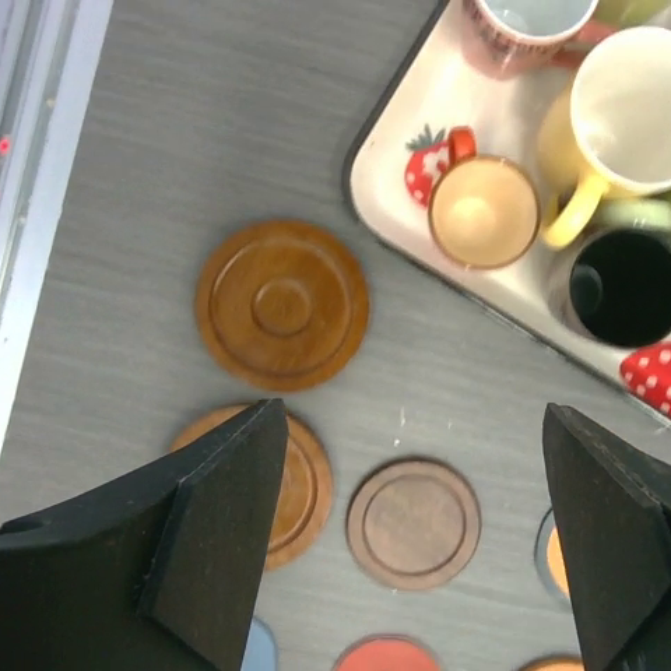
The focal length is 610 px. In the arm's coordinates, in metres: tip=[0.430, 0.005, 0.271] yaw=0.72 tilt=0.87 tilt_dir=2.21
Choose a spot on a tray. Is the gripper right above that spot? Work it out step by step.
Tray: pixel (429, 104)
Where the gripper would land: (382, 363)
Error right in the image ≈ 0.031 m
Error up in the image ≈ 0.169 m
Image right, in the arm's axes = (cos(yaw), sin(yaw)) = (cos(0.72), sin(0.72)) = (0.752, 0.659)
Image up, in the arm's axes = (-sin(yaw), cos(yaw)) = (-0.659, 0.752)
Move = error right × image right + error up × image up = 0.031 × (0.752, 0.659) + 0.169 × (-0.659, 0.752) = (-0.088, 0.148) m
New position = tip + move = (0.430, 0.005) + (-0.088, 0.148) = (0.342, 0.153) m
Length of the move = √((-0.088)² + 0.148²) = 0.172 m
Lined up (within 0.02 m)? 0.172 ≥ 0.02, so no
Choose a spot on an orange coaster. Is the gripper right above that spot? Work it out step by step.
Orange coaster: pixel (281, 304)
Where the gripper would land: (382, 363)
Error right in the image ≈ -0.064 m
Error up in the image ≈ 0.039 m
Image right, in the arm's axes = (cos(yaw), sin(yaw)) = (cos(0.72), sin(0.72)) = (0.752, 0.659)
Image up, in the arm's axes = (-sin(yaw), cos(yaw)) = (-0.659, 0.752)
Move = error right × image right + error up × image up = -0.064 × (0.752, 0.659) + 0.039 × (-0.659, 0.752) = (-0.074, -0.013) m
New position = tip + move = (0.430, 0.005) + (-0.074, -0.013) = (0.356, -0.008) m
Length of the move = √((-0.074)² + (-0.013)²) = 0.075 m
Lined up (within 0.02 m)? 0.075 ≥ 0.02, so no
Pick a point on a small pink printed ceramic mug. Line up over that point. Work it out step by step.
Small pink printed ceramic mug: pixel (520, 34)
Where the gripper would land: (382, 363)
Error right in the image ≈ 0.066 m
Error up in the image ≈ 0.169 m
Image right, in the arm's axes = (cos(yaw), sin(yaw)) = (cos(0.72), sin(0.72)) = (0.752, 0.659)
Image up, in the arm's axes = (-sin(yaw), cos(yaw)) = (-0.659, 0.752)
Move = error right × image right + error up × image up = 0.066 × (0.752, 0.659) + 0.169 × (-0.659, 0.752) = (-0.062, 0.171) m
New position = tip + move = (0.430, 0.005) + (-0.062, 0.171) = (0.368, 0.176) m
Length of the move = √((-0.062)² + 0.171²) = 0.182 m
Lined up already (within 0.02 m)? 0.182 ≥ 0.02, so no
